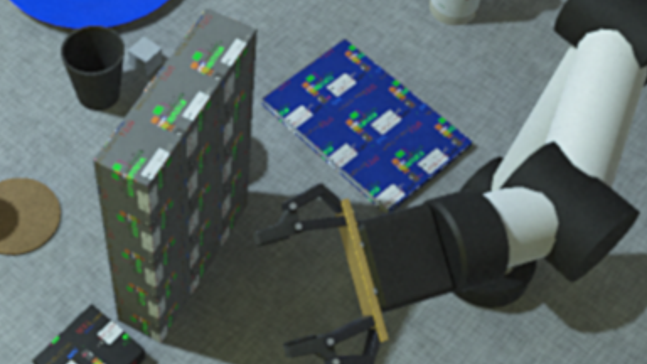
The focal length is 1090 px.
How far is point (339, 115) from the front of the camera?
4.183 ft

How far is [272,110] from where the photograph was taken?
4.201 ft

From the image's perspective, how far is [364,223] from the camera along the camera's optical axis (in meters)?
0.802

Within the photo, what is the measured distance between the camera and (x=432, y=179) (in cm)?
125.2

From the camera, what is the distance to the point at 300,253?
3.889ft

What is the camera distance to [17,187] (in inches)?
46.93

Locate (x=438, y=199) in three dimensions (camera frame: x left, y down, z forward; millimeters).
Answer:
(-85, 13, 824)

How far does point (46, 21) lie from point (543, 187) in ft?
2.345

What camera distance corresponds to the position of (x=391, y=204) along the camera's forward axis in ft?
3.987

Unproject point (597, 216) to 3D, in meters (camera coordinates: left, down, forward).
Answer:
(-0.199, 0.025, 0.827)

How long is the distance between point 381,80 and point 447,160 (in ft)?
0.433

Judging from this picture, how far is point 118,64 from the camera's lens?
1.202 meters

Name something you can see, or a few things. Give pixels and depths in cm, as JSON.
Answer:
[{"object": "cup", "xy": [95, 58], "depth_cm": 126.1}, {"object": "box", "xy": [90, 359], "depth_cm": 107.0}]

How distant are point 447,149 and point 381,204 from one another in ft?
0.354
